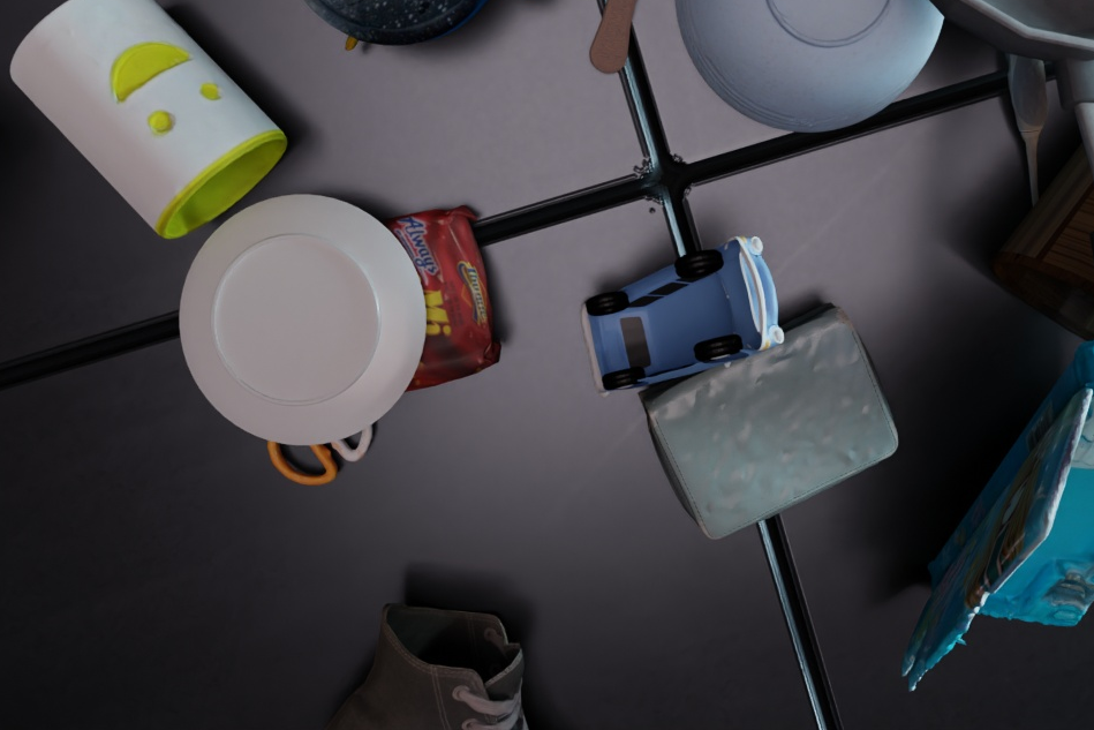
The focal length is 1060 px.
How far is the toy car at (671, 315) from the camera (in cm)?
55.6
